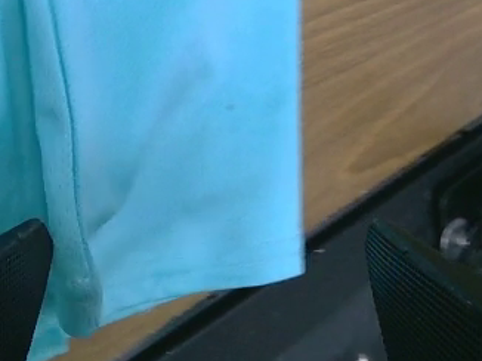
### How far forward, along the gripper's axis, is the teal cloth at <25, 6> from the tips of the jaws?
54 millimeters or so.

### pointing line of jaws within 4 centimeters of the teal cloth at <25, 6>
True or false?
False.

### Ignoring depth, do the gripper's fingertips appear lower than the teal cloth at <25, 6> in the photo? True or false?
True.

